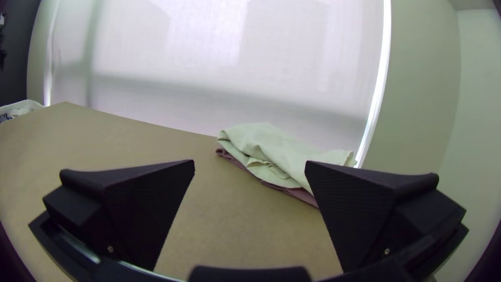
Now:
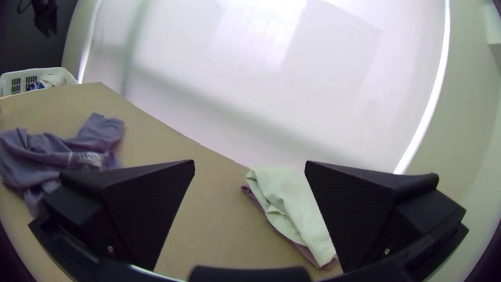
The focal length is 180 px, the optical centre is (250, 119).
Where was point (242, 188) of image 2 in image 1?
[217, 151]
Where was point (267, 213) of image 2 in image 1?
[249, 166]
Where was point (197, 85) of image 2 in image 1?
[155, 74]
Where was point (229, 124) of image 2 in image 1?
[194, 102]
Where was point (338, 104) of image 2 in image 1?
[294, 56]
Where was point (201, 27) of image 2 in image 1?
[150, 20]
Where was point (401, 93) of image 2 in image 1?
[354, 35]
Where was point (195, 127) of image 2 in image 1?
[162, 116]
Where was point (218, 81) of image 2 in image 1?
[174, 64]
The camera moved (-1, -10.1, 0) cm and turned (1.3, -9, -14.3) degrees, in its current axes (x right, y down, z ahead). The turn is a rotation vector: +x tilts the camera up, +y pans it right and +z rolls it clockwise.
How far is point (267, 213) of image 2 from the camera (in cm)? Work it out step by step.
Same point in image 1: (249, 166)
Lens distortion: too large to triangulate
Estimated depth: about 36.2 cm
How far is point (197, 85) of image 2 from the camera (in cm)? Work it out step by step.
Same point in image 1: (155, 74)
Lens distortion: too large to triangulate
Estimated depth: about 65.0 cm
